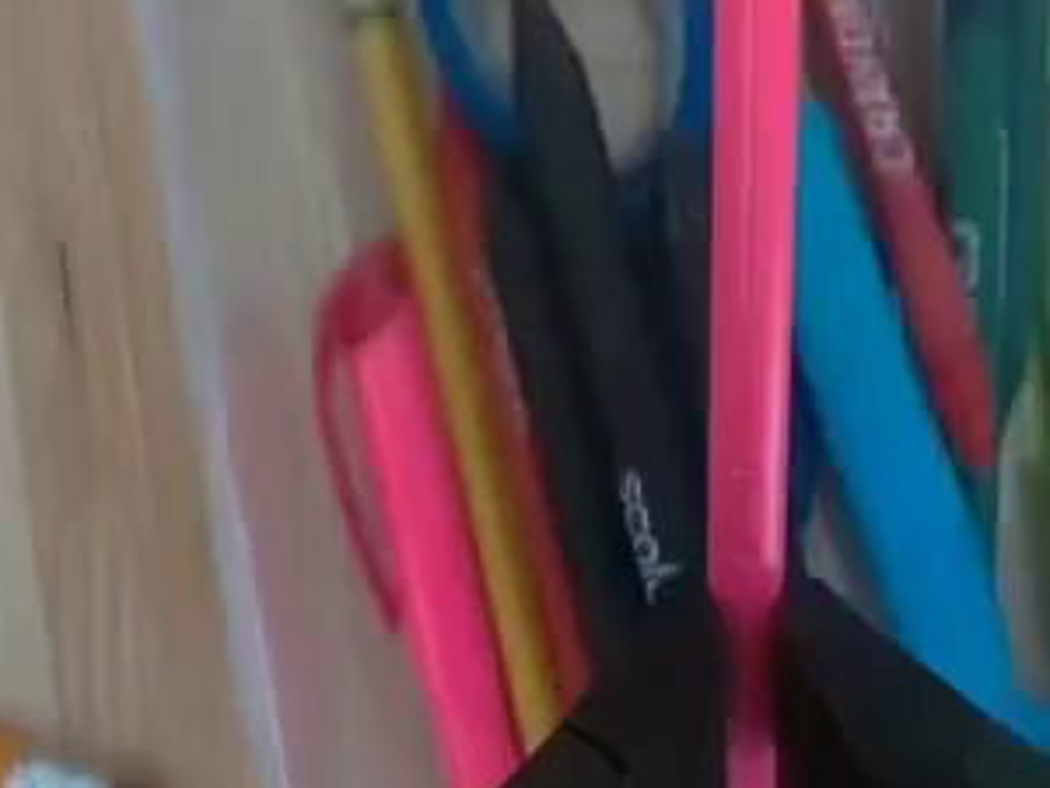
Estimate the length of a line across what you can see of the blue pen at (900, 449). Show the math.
True size ≈ 1.3 cm
Edge pixels: (840, 473), (935, 436)
Size in the image = √((935 - 840)² + (473 - 436)²) = 102 px
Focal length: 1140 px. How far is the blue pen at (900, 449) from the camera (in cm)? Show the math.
Depth = focal length · true size / size in the image = 1140 · 1.3 / 102 = 14.5 cm
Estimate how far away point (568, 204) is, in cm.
15.2
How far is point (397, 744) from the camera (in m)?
0.166
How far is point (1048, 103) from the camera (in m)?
0.157
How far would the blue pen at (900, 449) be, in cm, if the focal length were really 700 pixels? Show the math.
Depth = focal length · true size / size in the image = 700 · 1.3 / 102 = 8.9 cm
